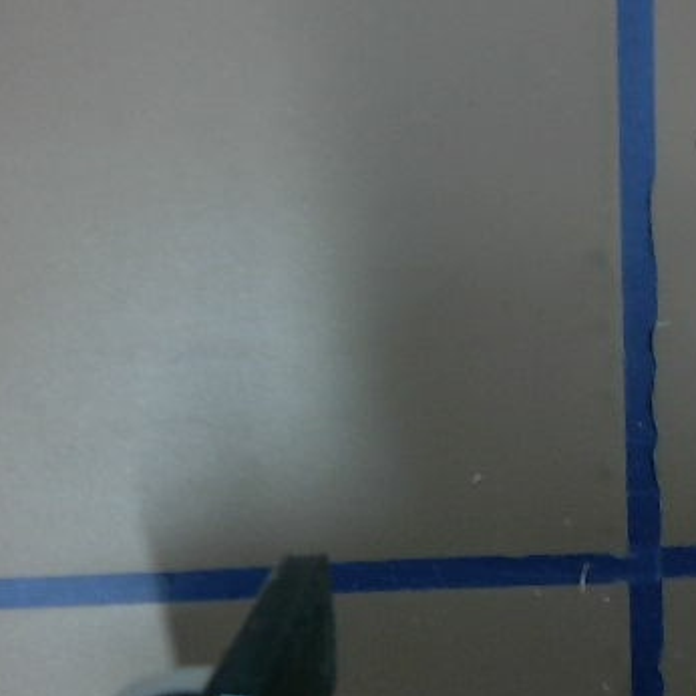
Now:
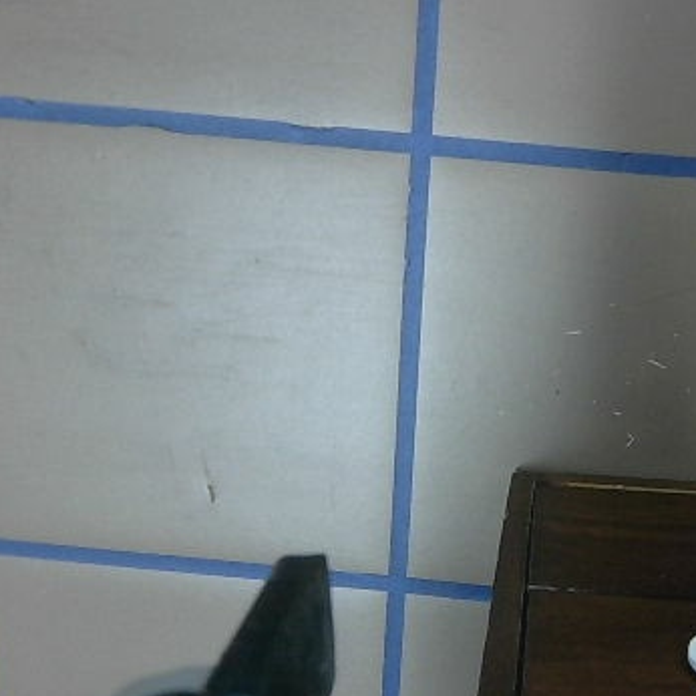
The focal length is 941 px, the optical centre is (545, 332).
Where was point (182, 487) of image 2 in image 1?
out of view
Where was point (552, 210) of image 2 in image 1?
[67, 671]
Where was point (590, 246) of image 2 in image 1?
out of view
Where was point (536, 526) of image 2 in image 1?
out of view
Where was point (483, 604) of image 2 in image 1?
out of view
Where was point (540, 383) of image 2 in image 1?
out of view
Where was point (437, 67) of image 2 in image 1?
out of view
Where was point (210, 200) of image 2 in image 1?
out of view
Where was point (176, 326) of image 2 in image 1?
out of view
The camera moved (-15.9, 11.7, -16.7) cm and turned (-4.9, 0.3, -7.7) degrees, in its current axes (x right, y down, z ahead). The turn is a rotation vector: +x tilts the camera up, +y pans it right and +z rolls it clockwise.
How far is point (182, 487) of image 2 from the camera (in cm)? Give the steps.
Match in image 1: out of view, so can't triangulate
Depth ~ 50.0 cm
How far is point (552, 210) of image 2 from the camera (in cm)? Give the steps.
Match in image 1: (67, 671)
Lens distortion: small
Corrected for the turn = (67, 671) rotated by (4.9, -0.3, 7.7) degrees = (37, 518)
Parallax in x = 37 - 552 = -515 px
Pixels from centre = 37 - 545 = -508 px
Depth = (focal length * move right - pixels from centre * move ahead) / parallax = (941 * (-15.9) - (-508) * (-16.7)) / (-515) = (-14961.9 - 8483.6) / (-515) = -23445.5 / (-515) = 45.5 cm
